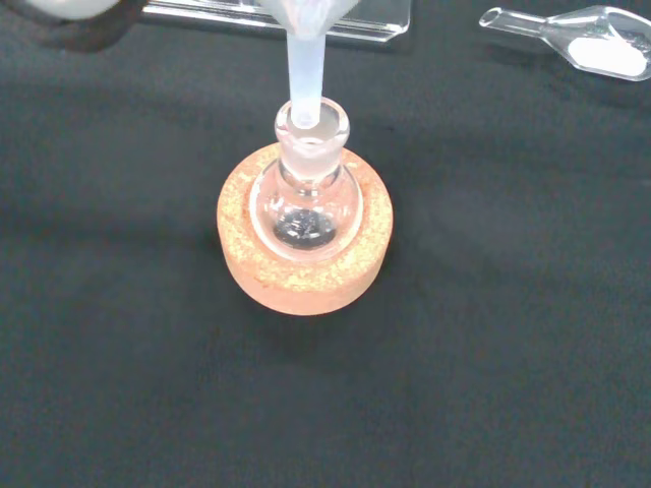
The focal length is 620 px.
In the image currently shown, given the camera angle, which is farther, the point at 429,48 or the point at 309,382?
the point at 429,48

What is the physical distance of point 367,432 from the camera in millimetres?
265

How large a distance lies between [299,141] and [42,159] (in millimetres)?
159

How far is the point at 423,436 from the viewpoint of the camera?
0.265m

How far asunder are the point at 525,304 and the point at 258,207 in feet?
0.436

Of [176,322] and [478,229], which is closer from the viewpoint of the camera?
[176,322]

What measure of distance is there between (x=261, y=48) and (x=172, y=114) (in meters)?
0.065

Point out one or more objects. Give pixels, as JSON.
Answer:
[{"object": "cork ring", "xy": [303, 266]}, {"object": "small clear scoop", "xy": [570, 33]}]

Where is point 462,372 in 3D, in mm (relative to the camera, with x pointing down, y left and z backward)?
(57, -60, -278)

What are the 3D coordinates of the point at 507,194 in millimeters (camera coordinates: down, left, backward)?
(-26, -91, -319)

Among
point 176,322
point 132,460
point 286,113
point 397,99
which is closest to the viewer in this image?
point 286,113

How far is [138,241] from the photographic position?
295mm

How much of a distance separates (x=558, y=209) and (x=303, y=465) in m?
0.178

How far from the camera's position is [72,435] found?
0.257 m

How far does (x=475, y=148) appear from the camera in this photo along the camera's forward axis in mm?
330

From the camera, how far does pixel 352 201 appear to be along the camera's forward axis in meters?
0.269

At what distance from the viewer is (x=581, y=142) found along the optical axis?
0.336m

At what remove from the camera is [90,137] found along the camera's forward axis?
1.040 ft
